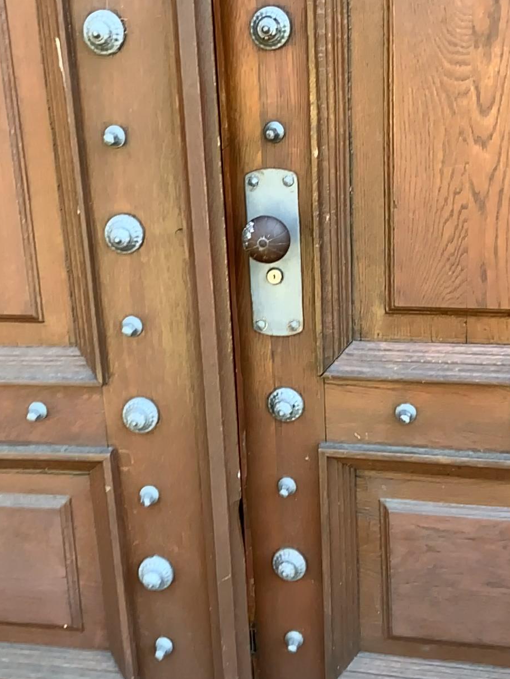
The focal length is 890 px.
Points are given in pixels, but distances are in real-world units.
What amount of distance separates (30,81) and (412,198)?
23.8 inches

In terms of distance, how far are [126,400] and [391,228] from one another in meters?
0.51

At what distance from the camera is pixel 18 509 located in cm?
160

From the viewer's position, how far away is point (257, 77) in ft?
4.35

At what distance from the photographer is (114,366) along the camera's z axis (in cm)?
147

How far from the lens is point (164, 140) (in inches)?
51.4

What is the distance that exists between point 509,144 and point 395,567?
0.74 meters

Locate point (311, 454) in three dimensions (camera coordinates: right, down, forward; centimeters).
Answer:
(9, 19, 152)

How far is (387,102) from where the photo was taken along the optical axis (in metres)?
1.31

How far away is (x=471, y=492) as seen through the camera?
149cm

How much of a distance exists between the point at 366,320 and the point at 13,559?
77 centimetres

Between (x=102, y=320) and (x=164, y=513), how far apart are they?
0.35 m

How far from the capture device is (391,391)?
1.45 meters

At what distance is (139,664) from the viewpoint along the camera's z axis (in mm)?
1647

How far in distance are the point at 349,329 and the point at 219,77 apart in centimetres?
45

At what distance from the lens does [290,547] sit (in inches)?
62.7

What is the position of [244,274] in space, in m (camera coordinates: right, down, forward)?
(-0.02, -0.11, 1.44)

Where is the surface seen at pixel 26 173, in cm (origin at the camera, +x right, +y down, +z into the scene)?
(-36, -26, 138)
